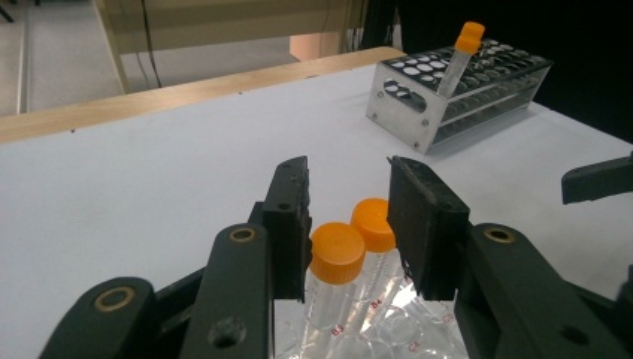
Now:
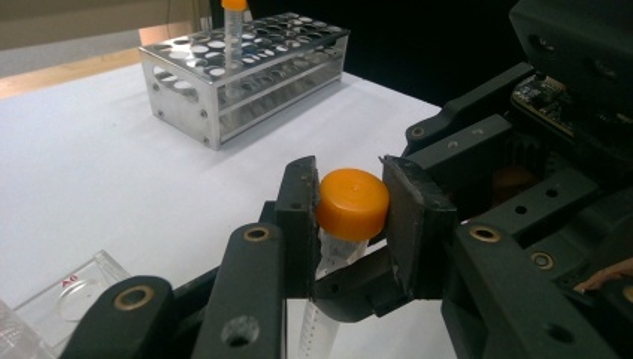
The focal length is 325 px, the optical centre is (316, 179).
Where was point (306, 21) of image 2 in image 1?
[508, 49]
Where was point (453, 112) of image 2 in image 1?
moved
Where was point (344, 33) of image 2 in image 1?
[546, 64]
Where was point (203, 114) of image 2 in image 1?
[424, 123]
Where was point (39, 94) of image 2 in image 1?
[281, 88]
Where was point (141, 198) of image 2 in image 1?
[372, 183]
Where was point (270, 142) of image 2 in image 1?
[469, 157]
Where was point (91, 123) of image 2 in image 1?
[321, 116]
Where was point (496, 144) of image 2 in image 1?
out of view
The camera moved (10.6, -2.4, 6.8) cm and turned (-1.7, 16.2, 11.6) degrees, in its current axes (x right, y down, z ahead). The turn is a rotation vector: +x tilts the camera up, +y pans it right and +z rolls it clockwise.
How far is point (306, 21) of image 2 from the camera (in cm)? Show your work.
In image 1: (508, 49)
Lens distortion: small
Corrected for the turn = (508, 49) rotated by (1.7, -16.2, -11.6) degrees = (374, 28)
Shift in x = 374 - 306 = 68 px
Pixels from centre = 374 - 316 = 58 px
Depth = (focal length · move right - pixels from centre · move ahead) / shift = (325 · 10.6 - 58 · 6.8) / 68 = (3445 - 394.4) / 68 = 3050.6 / 68 = 44.9 cm
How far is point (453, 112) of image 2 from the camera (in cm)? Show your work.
In image 1: it moved, so can't triangulate
Estimated depth ≈ 13.2 cm
